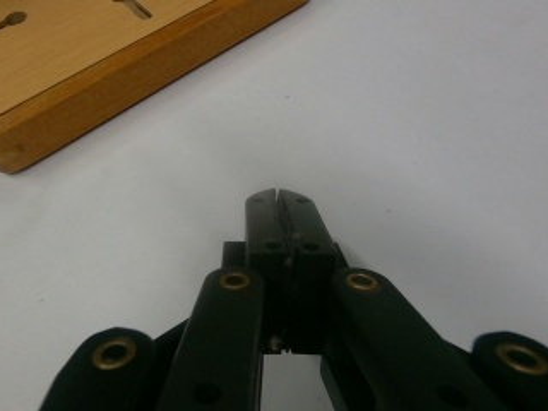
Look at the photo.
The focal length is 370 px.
### what is distance of the surface at (x=317, y=185) to the camera
approximately 140 mm

### At what distance from the camera does the surface at (x=146, y=76) appear?
approximately 152 mm

### Could you tell me how far apart the surface at (x=355, y=105) and the surface at (x=446, y=24) really are?
approximately 74 mm

### How far apart are the surface at (x=533, y=77) and the surface at (x=317, y=185) in real space, point to point?
approximately 112 mm

### distance from camera to the surface at (x=355, y=105)?
approximately 161 mm

